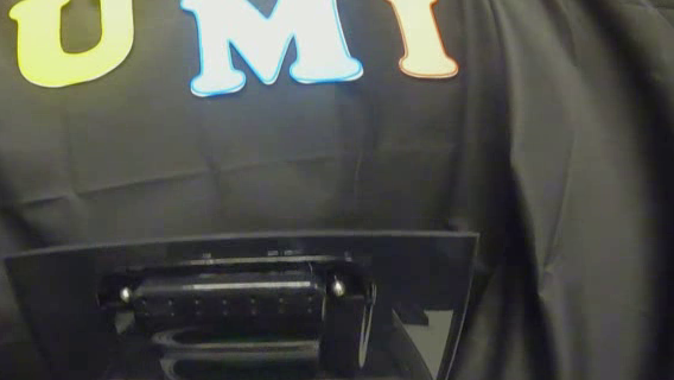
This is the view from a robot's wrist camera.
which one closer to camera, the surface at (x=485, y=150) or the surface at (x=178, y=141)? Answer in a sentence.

The surface at (x=178, y=141) is the nearer one.

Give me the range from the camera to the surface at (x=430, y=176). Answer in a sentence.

I'd estimate 93.4 cm.

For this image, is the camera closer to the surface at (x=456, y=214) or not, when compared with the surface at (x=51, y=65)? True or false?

False.

